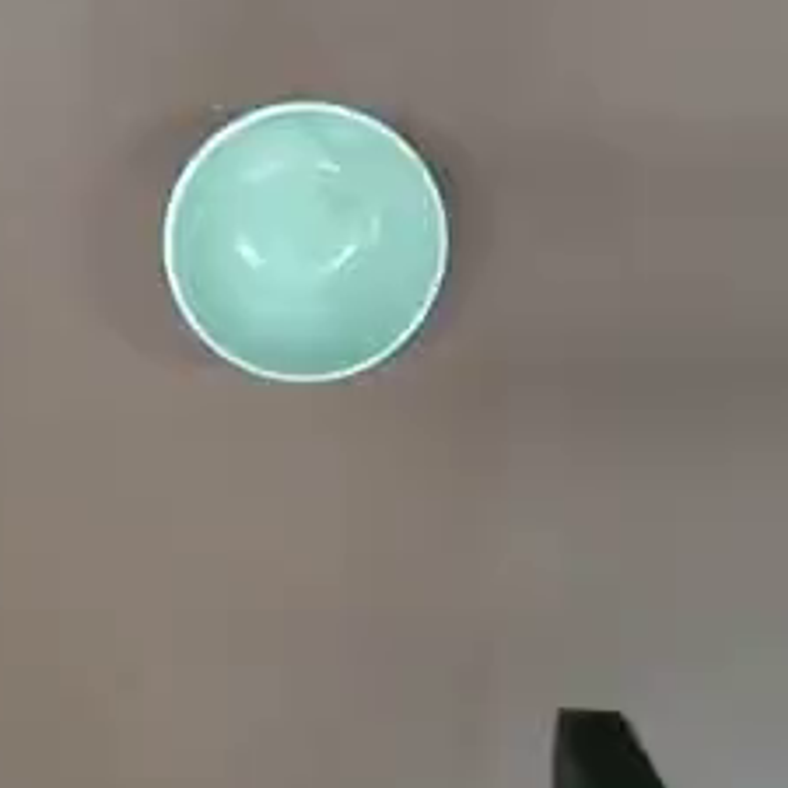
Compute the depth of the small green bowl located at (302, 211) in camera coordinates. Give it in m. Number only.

0.614

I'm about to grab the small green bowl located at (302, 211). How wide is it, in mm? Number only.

123

